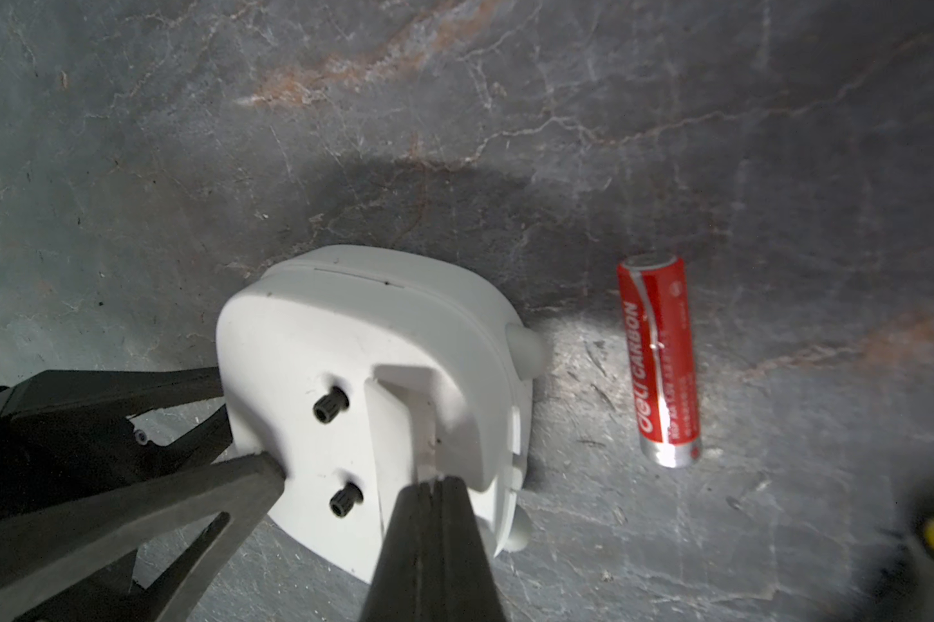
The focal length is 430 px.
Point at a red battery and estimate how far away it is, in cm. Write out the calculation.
Pixel: (652, 286)
Edge pixels: (649, 256), (674, 466)
Size in pixels = √((674 − 649)² + (466 − 256)²) = 211 px
Actual size ≈ 4.9 cm
Distance = focal length × actual size ÷ size in pixels = 430 × 4.9 ÷ 211 = 10.0 cm
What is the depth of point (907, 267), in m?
0.08
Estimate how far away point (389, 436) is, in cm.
10.4
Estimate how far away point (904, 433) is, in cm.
9.2
